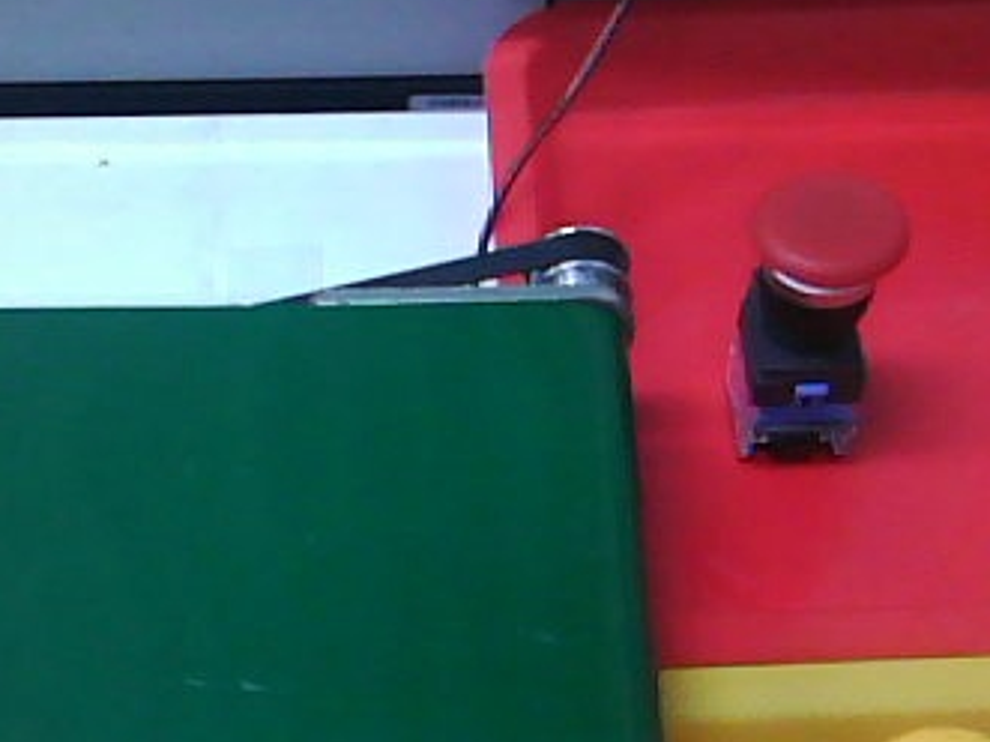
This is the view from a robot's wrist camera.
the red button measured width: 3.6 centimetres
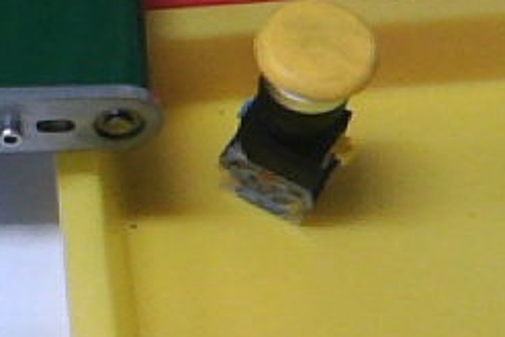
the yellow cap measured width: 3.5 centimetres
